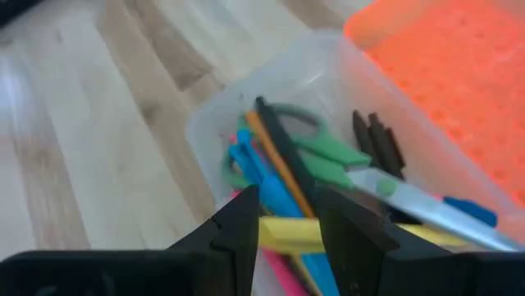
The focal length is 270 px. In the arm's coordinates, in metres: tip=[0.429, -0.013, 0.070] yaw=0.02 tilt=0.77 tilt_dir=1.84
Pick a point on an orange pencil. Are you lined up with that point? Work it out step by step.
Orange pencil: at (252, 117)
Spot straight below the gripper: (300, 213)
Error right in the image ≈ -0.027 m
Error up in the image ≈ 0.060 m
Image right, in the arm's axes = (cos(yaw), sin(yaw)) = (cos(0.02), sin(0.02)) = (1.000, 0.020)
Image up, in the arm's axes = (-sin(yaw), cos(yaw)) = (-0.020, 1.000)
Move = error right × image right + error up × image up = -0.027 × (1.000, 0.020) + 0.060 × (-0.020, 1.000) = (-0.028, 0.059) m
Goal = tip + move = (0.429, -0.013) + (-0.028, 0.059) = (0.401, 0.046) m
Length of the move = √((-0.028)² + 0.059²) = 0.065 m
Lined up (within 0.02 m)? 0.065 ≥ 0.02, so no
